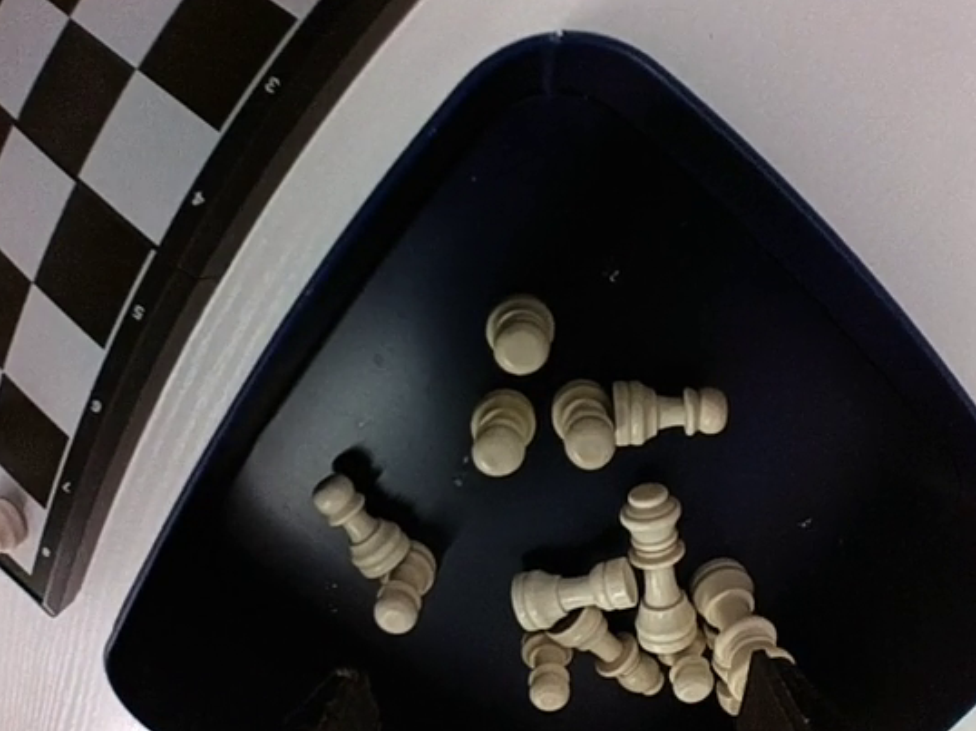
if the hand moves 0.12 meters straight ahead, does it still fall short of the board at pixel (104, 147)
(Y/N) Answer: N
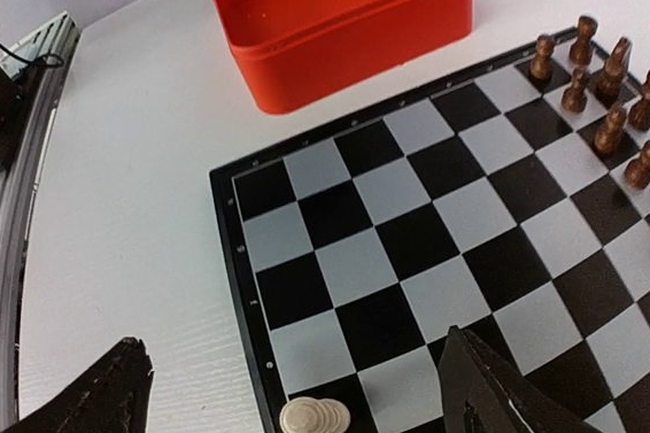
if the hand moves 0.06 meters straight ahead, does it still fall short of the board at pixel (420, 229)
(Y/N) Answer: Y
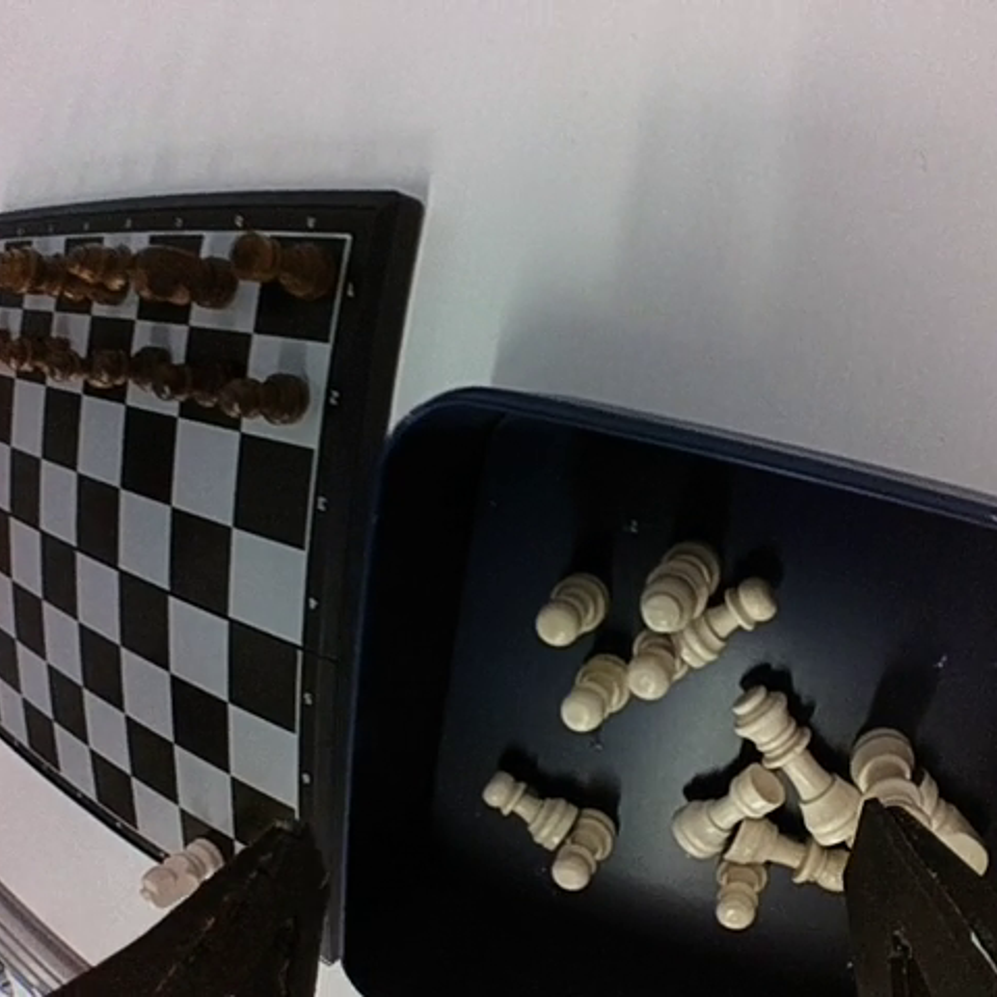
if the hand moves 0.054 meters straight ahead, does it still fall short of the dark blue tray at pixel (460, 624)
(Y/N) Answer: Y
